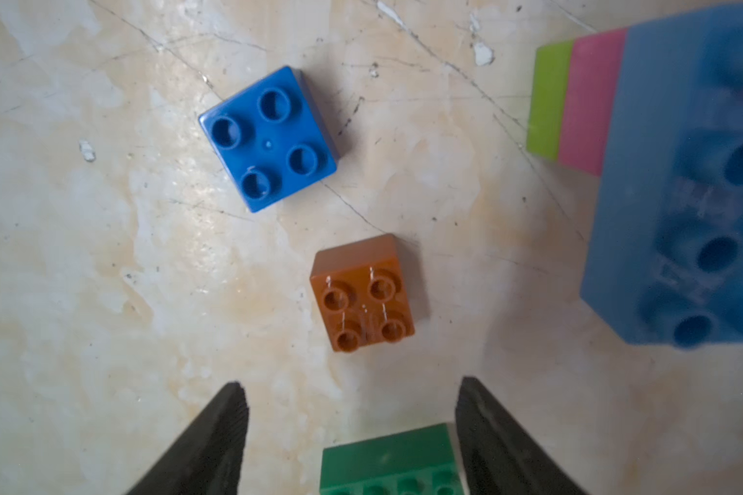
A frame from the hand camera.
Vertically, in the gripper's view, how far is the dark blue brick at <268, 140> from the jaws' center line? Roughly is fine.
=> 6cm up.
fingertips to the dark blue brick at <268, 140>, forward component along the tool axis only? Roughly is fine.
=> 4cm.
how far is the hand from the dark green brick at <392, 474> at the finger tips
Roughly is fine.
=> 8cm.
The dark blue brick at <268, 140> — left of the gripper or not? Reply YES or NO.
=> YES.
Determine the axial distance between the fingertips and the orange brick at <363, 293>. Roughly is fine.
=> 3cm.
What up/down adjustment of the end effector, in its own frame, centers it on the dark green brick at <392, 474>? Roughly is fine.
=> 7cm down.
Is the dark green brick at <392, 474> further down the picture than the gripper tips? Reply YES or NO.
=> YES.
